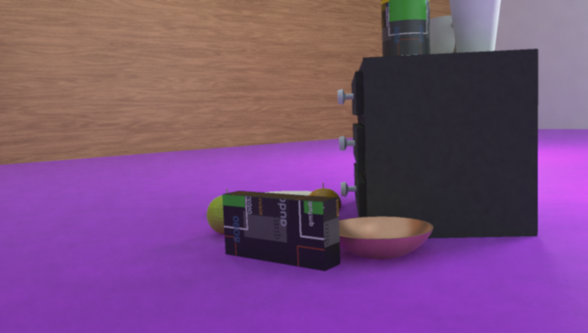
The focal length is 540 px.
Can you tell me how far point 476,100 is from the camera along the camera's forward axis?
2.509 feet

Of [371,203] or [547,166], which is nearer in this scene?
[371,203]

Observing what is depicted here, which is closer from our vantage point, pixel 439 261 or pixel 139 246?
pixel 439 261

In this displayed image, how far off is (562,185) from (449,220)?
0.606 m

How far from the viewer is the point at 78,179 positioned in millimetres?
1827

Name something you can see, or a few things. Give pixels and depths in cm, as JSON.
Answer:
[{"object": "bowl", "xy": [383, 231], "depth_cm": 77.3}, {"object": "box", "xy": [283, 228], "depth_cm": 67.9}]

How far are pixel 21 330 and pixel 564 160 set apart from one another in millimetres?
1730

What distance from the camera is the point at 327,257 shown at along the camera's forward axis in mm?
650

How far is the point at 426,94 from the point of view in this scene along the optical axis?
0.770 meters

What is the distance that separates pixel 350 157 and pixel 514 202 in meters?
1.463

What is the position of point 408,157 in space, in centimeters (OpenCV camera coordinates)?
(16.7, -1.3, 78.1)

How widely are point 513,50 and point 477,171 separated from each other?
0.176m

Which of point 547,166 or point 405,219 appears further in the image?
point 547,166

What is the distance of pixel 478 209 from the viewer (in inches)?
30.70

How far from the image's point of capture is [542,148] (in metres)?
2.321

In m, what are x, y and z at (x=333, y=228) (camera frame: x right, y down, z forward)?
(0.049, 0.076, 0.659)

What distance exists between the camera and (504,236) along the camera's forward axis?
78.0 centimetres

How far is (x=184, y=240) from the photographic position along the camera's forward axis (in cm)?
84.4
